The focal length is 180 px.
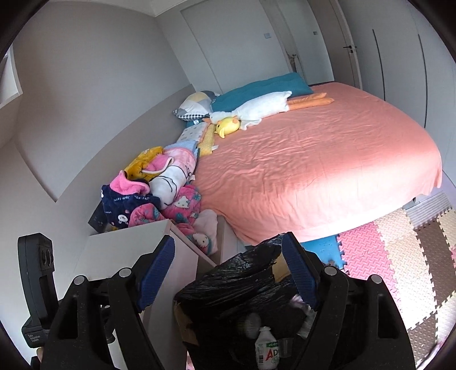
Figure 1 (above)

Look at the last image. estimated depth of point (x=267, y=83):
152cm
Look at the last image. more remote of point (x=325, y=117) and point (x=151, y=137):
point (x=151, y=137)
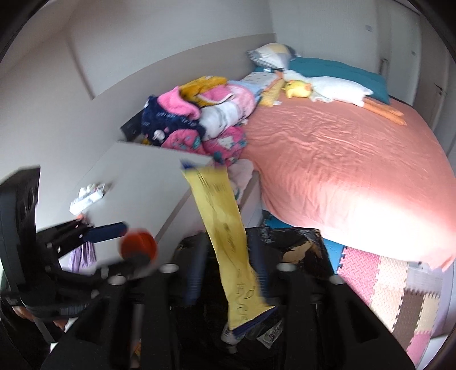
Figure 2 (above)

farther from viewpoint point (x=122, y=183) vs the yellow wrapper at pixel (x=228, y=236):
point (x=122, y=183)
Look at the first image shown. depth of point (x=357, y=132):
77cm
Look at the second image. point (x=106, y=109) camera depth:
50cm
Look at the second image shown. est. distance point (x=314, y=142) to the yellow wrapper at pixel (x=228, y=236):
84cm
